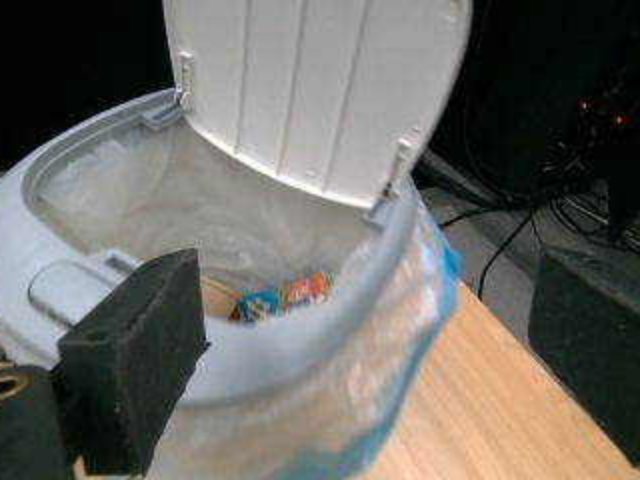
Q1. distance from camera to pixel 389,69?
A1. 21.2 cm

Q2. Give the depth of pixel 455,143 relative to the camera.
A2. 180.1 cm

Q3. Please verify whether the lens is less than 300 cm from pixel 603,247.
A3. Yep

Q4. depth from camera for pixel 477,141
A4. 173.1 cm

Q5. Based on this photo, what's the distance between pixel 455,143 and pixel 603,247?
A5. 72.1 cm

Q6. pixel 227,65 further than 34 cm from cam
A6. Nope

